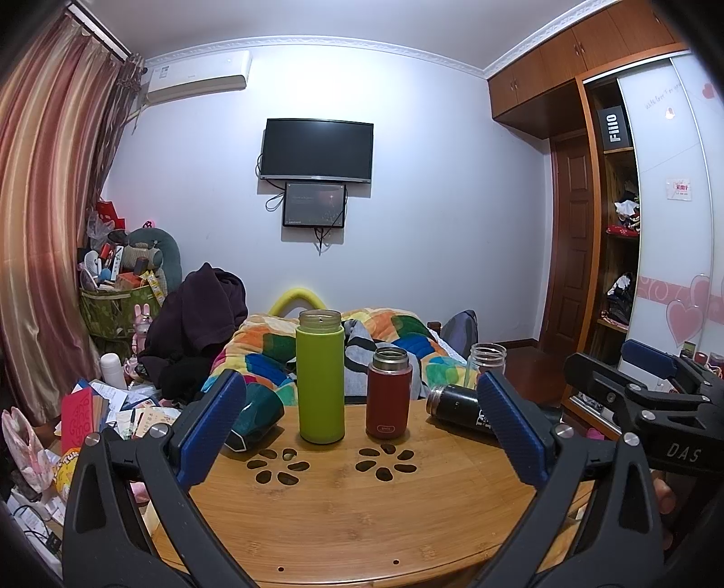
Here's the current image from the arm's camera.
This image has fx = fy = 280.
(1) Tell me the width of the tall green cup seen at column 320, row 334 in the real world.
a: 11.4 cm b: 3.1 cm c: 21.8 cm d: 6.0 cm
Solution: d
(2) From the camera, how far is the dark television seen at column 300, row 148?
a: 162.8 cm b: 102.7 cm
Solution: a
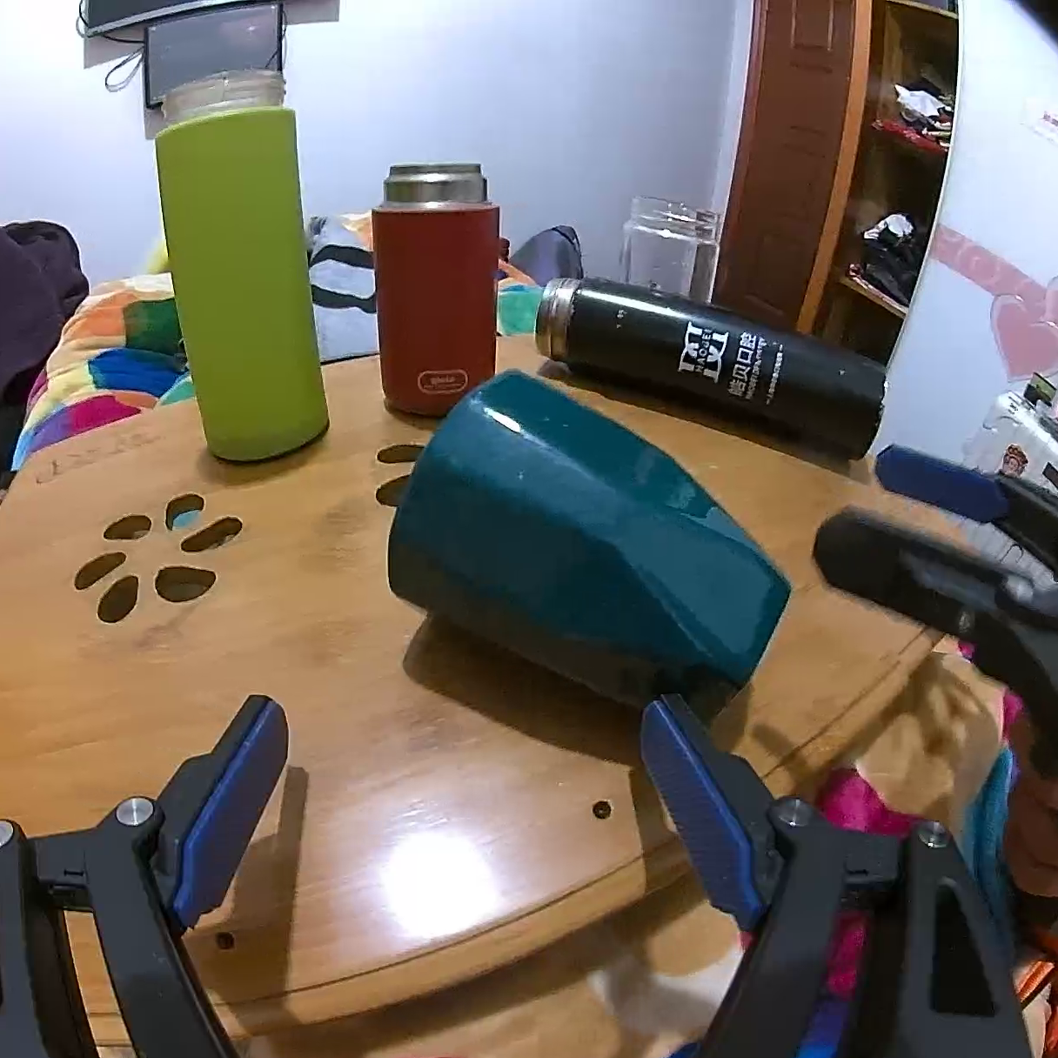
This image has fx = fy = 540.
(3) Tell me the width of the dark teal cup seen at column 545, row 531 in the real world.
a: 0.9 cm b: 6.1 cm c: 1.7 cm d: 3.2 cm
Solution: b
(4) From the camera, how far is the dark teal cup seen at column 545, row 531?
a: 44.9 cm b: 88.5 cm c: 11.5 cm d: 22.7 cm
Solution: c
